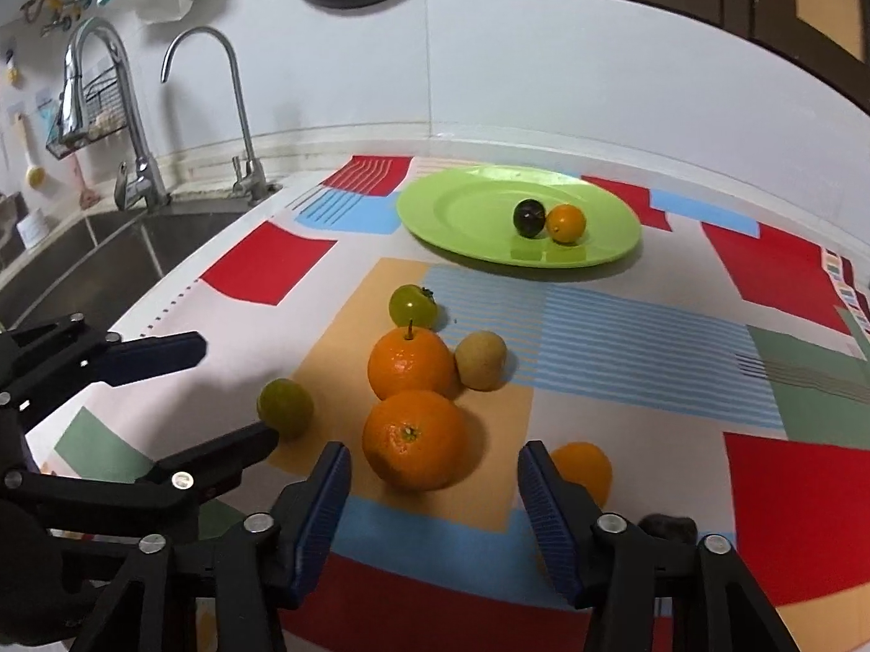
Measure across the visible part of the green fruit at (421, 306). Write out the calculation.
True size ≈ 2.9 cm
Endpoints: (389, 303), (440, 309)
Size in pixels = √((440 − 389)² + (309 − 303)²) = 51 px
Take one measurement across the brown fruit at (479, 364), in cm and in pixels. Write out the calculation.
True size ≈ 2.9 cm
Endpoints: (476, 390), (484, 331)
Size in pixels = √((484 − 476)² + (390 − 331)²) = 60 px
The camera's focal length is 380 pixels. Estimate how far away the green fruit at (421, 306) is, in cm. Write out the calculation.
Depth = focal length × true size ÷ size in pixels = 380 × 2.9 ÷ 51 = 21.6 cm
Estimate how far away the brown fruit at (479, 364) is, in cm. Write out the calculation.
Depth = focal length × true size ÷ size in pixels = 380 × 2.9 ÷ 60 = 18.4 cm
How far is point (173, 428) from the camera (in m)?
0.17
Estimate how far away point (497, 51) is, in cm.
33.1
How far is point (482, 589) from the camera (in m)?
0.12
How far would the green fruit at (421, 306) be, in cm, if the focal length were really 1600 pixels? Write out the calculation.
Depth = focal length × true size ÷ size in pixels = 1600 × 2.9 ÷ 51 = 91.0 cm
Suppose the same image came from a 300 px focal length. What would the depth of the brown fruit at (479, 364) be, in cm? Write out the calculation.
Depth = focal length × true size ÷ size in pixels = 300 × 2.9 ÷ 60 = 14.5 cm
